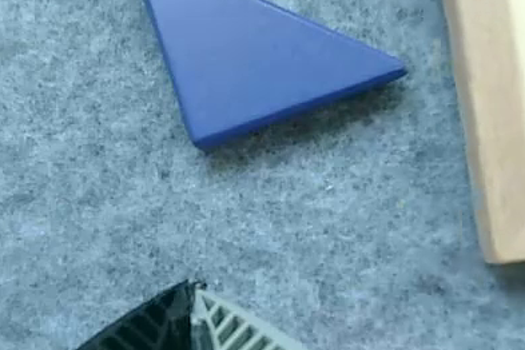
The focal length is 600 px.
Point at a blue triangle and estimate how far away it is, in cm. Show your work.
Location: (251, 63)
Edges: (205, 148), (269, 3)
Apparent size = √((269 - 205)² + (148 - 3)²) = 158 px
True size ≈ 3.3 cm
Depth = focal length · true size / apparent size = 600 · 3.3 / 158 = 12.5 cm
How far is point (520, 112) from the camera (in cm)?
12.0
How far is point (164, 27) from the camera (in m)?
0.127
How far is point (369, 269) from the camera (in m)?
0.128
